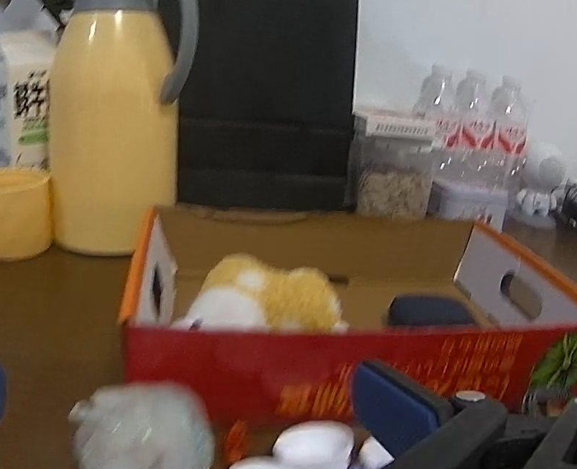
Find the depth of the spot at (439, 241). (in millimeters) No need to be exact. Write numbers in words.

Five hundred thirty-nine millimetres

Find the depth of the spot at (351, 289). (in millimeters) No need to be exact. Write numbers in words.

Five hundred twenty-three millimetres

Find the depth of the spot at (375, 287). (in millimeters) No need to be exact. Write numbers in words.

Five hundred thirty millimetres

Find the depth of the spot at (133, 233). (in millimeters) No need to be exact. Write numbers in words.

Five hundred forty-two millimetres

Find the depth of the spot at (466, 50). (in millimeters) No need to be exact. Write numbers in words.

Seven hundred ninety-three millimetres

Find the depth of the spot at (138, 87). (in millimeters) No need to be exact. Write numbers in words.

Five hundred three millimetres

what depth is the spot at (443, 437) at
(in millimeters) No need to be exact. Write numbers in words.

Eighty-six millimetres

